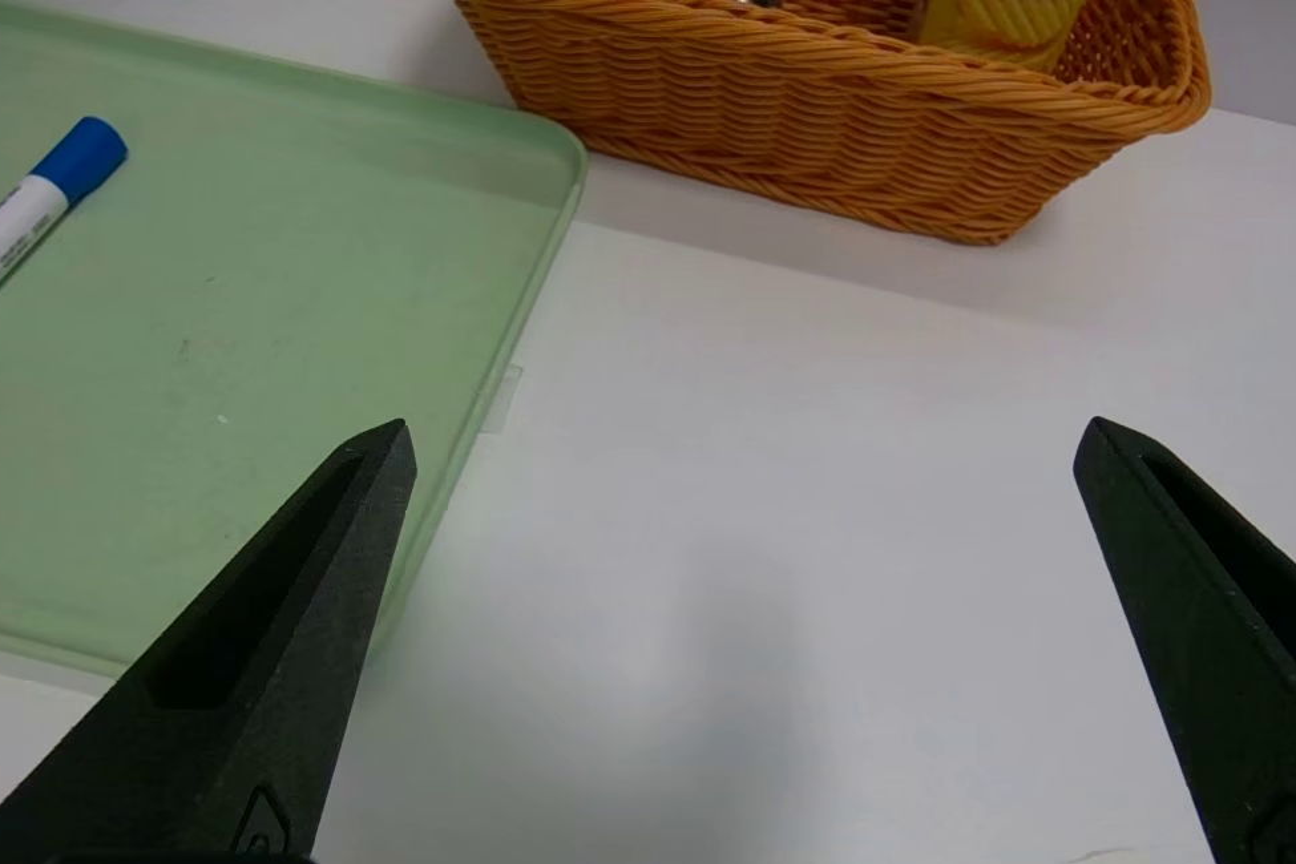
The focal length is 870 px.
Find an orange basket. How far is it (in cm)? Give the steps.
Position in the image: (911, 137)
Edges: (560, 121), (1195, 121)
Size in the image = 1195 − 560 = 635 px
True size ≈ 23.8 cm
Distance = focal length × true size ÷ size in the image = 870 × 23.8 ÷ 635 = 32.6 cm
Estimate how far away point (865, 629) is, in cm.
25.8
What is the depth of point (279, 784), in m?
0.07
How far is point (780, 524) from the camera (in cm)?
27.7
